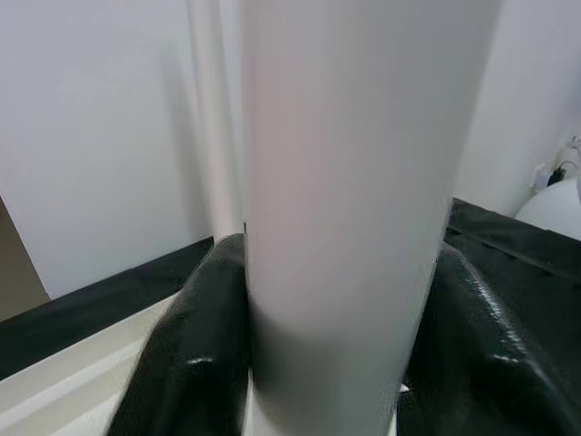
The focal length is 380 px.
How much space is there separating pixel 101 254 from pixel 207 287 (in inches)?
18.49

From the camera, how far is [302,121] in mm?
54

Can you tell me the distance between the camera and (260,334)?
0.067 m

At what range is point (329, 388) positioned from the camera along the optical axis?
66 mm

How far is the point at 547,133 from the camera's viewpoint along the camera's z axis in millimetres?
868

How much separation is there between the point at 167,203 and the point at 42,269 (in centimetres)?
16.2

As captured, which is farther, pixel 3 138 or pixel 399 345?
pixel 3 138

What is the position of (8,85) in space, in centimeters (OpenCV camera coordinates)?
(-26.7, -12.5, 35.9)

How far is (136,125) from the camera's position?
42.9 centimetres

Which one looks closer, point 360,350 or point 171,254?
point 360,350

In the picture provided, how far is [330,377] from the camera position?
65mm

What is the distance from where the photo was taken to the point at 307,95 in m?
0.054

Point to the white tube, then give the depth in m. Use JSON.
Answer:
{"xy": [353, 209], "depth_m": 0.055}

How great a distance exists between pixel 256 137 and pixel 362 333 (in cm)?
3.5

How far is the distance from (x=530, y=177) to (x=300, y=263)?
1.016 metres

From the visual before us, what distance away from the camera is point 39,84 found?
0.369 metres

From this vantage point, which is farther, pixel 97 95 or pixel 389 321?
pixel 97 95

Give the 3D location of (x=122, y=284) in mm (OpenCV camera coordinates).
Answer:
(-207, 81, 466)
